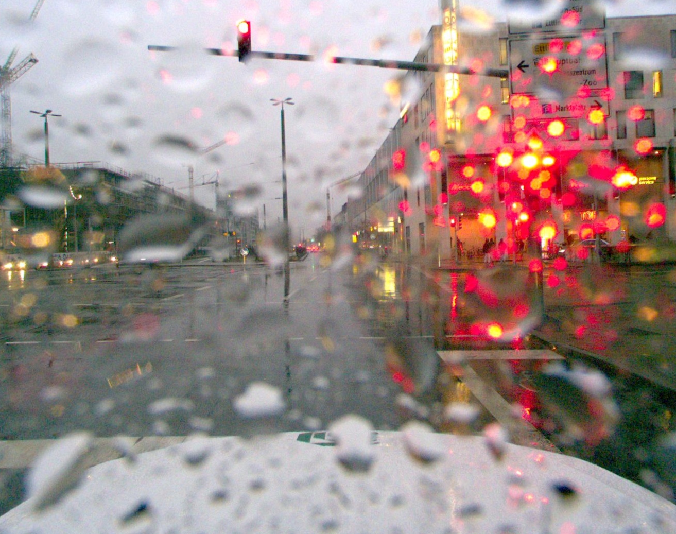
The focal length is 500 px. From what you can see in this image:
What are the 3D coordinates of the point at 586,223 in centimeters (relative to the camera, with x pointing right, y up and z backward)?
(2495, 441, -5027)

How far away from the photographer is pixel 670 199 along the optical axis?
44.7 meters

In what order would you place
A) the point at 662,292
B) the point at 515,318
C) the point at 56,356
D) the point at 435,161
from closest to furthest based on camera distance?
the point at 56,356 → the point at 515,318 → the point at 662,292 → the point at 435,161

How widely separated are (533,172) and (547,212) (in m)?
7.63

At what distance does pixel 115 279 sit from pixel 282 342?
3845 cm

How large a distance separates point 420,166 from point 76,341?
155ft

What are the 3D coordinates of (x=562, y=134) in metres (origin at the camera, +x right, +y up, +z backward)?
(20.19, 11.84, -44.60)

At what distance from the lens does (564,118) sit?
10.4 metres

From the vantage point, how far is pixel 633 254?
2381cm

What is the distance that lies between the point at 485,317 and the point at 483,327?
1.10m

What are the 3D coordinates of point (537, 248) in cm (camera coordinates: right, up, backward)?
(2286, 214, -5750)

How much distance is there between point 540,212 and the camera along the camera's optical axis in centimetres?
5381

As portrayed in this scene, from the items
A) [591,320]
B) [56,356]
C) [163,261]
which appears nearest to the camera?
[56,356]

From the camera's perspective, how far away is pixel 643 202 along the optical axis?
4786 centimetres

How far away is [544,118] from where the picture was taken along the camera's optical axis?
1042cm

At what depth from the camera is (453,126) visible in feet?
35.8

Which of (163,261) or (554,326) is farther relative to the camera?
(163,261)

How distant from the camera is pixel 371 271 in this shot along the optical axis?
61.8 m

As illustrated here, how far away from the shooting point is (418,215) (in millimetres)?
54198

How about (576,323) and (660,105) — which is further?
(660,105)

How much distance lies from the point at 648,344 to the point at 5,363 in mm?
8607

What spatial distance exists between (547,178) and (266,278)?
94.1 ft

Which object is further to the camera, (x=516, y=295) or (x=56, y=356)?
(x=516, y=295)
